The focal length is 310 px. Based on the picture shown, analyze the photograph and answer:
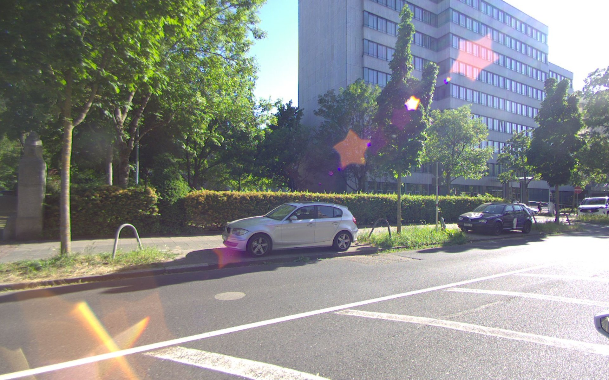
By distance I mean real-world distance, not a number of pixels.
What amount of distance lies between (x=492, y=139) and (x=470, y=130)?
30.5 metres

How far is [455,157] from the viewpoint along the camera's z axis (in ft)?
106

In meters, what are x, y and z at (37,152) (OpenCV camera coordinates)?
(-8.44, -1.20, 9.79)

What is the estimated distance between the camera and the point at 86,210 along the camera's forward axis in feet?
33.5

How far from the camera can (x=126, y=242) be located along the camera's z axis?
1001 centimetres

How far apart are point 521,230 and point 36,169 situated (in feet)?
65.1

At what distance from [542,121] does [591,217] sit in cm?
1181

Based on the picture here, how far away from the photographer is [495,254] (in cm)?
904

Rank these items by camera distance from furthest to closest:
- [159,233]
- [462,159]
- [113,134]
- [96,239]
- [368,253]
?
[462,159], [113,134], [159,233], [96,239], [368,253]

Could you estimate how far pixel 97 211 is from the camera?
10.6m

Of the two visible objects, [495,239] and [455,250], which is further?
[495,239]

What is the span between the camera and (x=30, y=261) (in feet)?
24.1

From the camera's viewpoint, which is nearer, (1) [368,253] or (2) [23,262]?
(2) [23,262]

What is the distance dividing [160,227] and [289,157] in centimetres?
3234

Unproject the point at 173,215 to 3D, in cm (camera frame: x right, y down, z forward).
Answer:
(-497, 82, 1169)

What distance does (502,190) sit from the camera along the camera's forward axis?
49232 millimetres

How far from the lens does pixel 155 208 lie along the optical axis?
11851 millimetres

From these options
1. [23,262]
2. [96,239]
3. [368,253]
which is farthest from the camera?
[96,239]

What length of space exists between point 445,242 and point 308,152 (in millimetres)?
31537

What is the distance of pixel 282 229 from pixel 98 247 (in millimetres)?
5570

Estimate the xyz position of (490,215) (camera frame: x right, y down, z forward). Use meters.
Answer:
(8.29, 1.01, 14.11)

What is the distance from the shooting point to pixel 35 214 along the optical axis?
9.61 meters

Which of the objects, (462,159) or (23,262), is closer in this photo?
(23,262)
